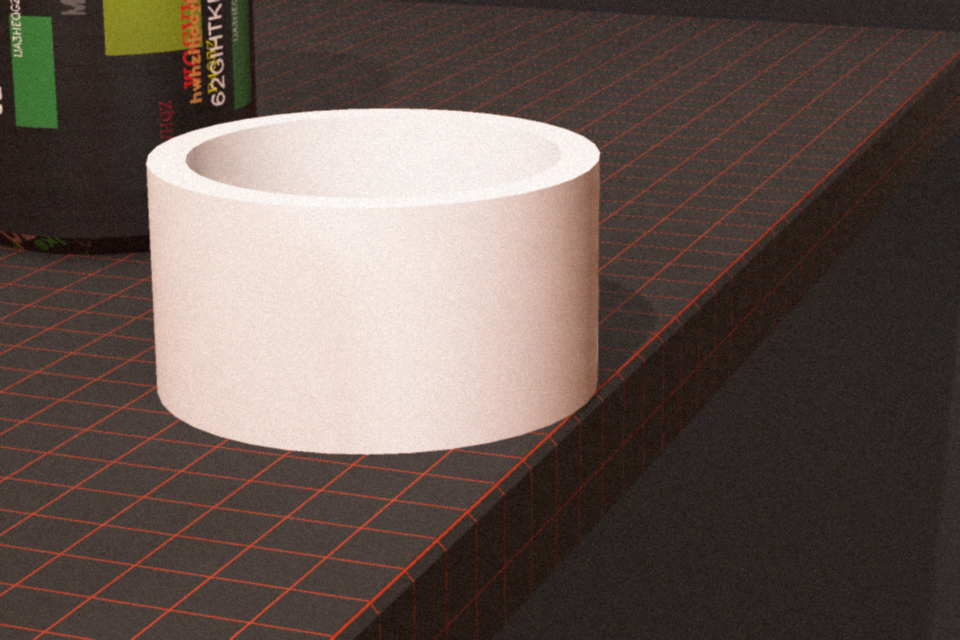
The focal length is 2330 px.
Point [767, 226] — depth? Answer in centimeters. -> 60.5 centimetres
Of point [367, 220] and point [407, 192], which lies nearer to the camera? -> point [367, 220]
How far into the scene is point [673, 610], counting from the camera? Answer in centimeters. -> 100.3 centimetres
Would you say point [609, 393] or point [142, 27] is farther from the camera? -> point [142, 27]
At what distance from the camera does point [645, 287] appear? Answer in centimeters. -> 55.0 centimetres
